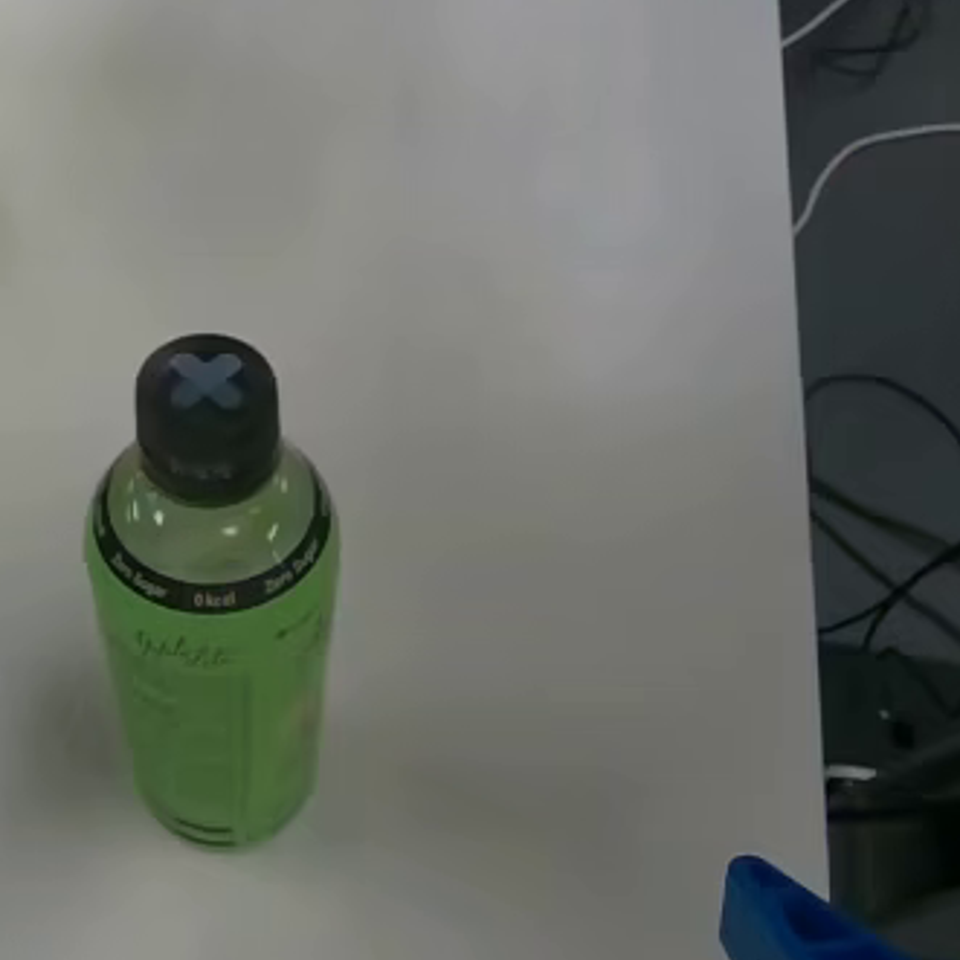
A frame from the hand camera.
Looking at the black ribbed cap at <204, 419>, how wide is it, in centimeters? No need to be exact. 3
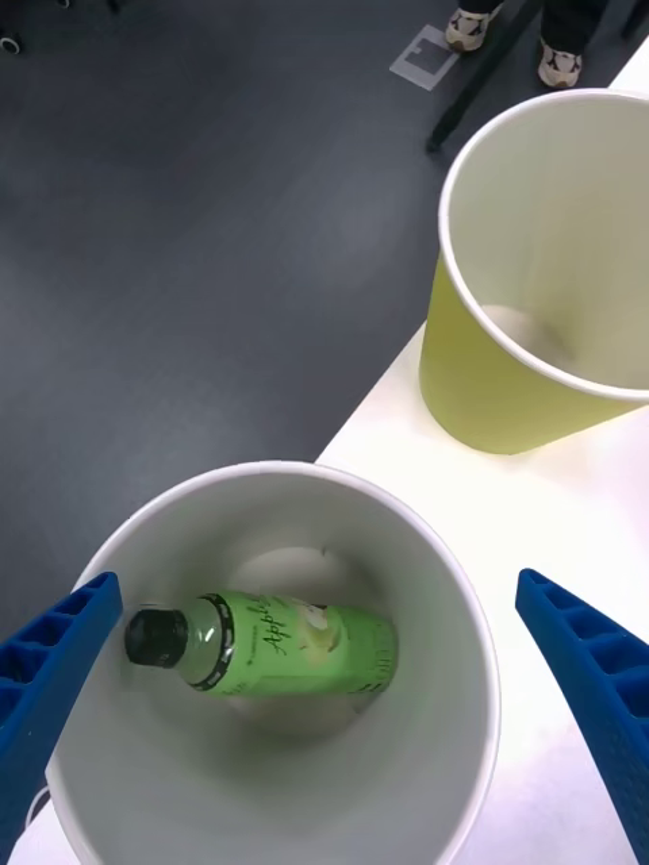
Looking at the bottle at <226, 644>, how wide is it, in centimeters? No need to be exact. 6
